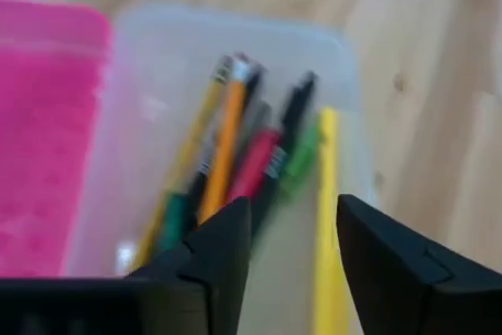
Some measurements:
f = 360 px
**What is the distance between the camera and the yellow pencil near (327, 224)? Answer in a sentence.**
The yellow pencil near (327, 224) lies at roughly 0.185 meters from the camera.

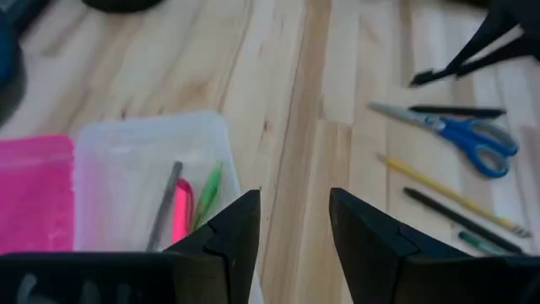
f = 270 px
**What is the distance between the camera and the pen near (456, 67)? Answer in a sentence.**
The pen near (456, 67) lies at roughly 0.287 meters from the camera.

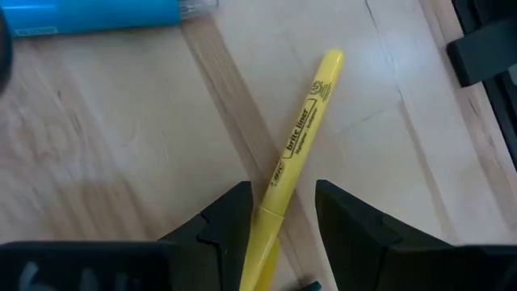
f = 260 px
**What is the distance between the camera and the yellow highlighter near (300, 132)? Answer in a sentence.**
The yellow highlighter near (300, 132) lies at roughly 0.100 meters from the camera.

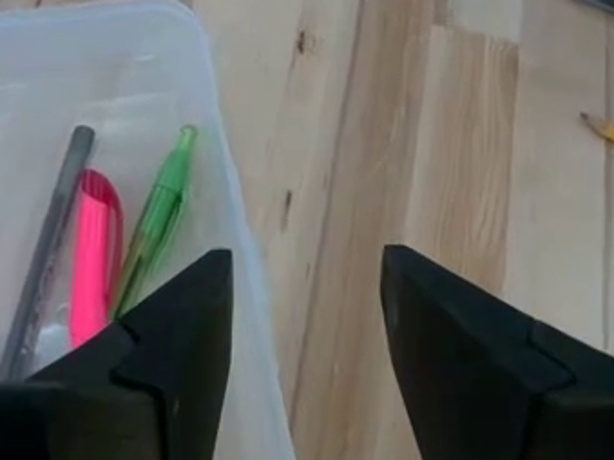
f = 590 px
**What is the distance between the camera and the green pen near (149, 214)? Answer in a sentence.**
The green pen near (149, 214) lies at roughly 0.222 meters from the camera.

